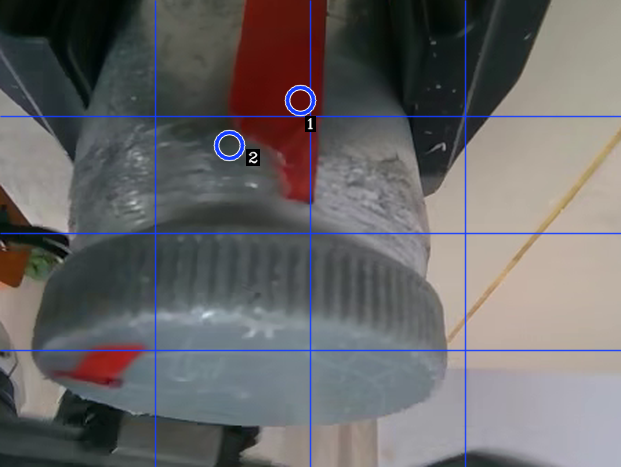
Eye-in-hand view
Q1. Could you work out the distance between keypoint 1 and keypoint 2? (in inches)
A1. 0.4 in or so.

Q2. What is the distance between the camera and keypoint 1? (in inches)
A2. 2.2 in from the camera.

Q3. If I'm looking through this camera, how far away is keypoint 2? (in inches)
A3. I'd say 2.2 in.

